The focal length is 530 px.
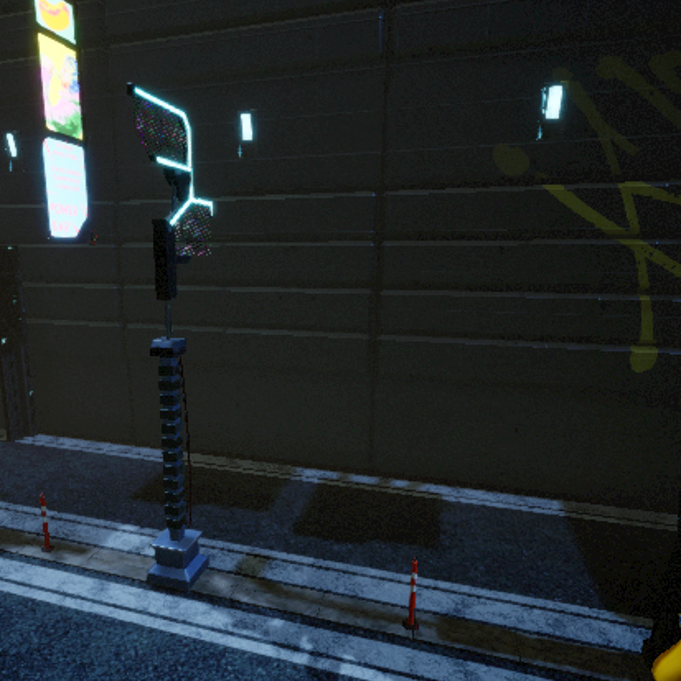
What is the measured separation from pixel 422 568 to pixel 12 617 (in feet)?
19.5

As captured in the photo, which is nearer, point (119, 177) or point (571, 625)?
point (571, 625)

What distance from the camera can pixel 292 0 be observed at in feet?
34.1

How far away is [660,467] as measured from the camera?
35.1 feet

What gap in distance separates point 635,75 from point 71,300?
1215 cm

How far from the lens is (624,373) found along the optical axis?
10.4 metres

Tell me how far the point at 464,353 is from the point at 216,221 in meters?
5.82

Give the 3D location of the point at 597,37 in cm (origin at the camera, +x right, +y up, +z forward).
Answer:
(417, 501, 987)

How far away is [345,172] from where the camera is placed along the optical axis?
35.8 feet

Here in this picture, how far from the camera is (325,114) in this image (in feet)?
35.4

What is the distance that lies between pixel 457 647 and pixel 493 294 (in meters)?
6.32

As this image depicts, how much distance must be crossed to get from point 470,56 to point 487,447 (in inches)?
290

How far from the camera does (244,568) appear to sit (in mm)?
7865

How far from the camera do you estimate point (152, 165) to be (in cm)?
1160

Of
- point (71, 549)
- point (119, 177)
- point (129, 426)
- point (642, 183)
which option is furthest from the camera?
point (129, 426)

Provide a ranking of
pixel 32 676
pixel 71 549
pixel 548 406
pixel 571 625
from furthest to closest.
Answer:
pixel 548 406 > pixel 71 549 > pixel 571 625 > pixel 32 676

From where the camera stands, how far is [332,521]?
9.46 m

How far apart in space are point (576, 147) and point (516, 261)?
2109 mm

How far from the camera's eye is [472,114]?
10.4 m

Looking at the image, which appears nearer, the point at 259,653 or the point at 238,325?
the point at 259,653

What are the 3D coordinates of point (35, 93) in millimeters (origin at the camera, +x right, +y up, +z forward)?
(-7030, 5656, 11638)

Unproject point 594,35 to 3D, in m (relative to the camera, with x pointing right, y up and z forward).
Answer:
(4.09, 5.00, 9.79)

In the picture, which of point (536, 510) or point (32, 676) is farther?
point (536, 510)
